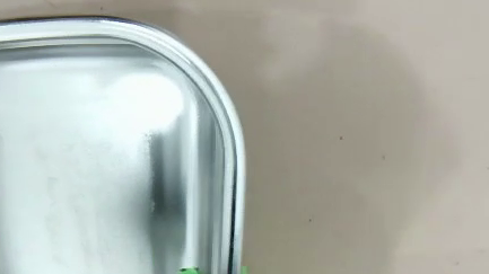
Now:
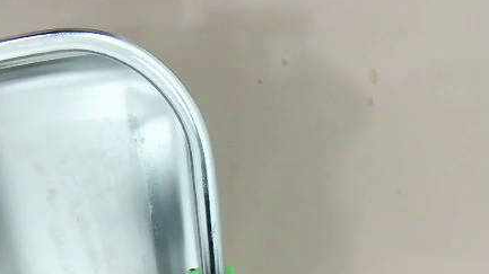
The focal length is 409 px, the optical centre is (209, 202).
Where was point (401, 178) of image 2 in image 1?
out of view
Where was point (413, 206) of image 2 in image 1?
out of view
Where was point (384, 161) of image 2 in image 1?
out of view
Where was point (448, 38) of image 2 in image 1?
out of view
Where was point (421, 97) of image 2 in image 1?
out of view
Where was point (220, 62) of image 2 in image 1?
out of view
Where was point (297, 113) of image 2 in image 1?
out of view
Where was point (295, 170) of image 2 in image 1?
out of view
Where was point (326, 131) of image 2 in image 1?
out of view
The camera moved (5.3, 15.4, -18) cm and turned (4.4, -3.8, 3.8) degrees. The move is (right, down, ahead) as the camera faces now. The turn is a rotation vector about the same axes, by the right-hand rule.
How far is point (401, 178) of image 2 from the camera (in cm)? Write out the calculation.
Match in image 1: out of view, so can't triangulate
Depth by eye ≈ 34.7 cm
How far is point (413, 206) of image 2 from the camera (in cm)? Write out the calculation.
Match in image 1: out of view, so can't triangulate
Depth by eye ≈ 35.5 cm
